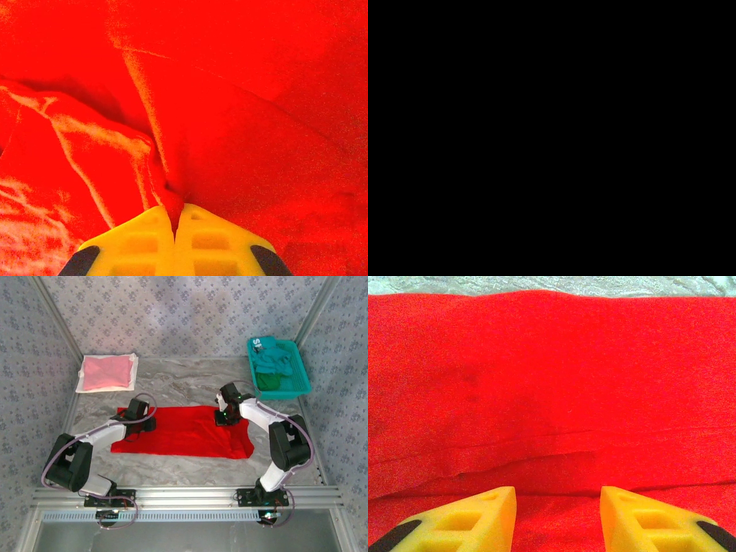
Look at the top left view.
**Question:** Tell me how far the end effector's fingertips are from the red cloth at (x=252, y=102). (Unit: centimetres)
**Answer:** 6 centimetres.

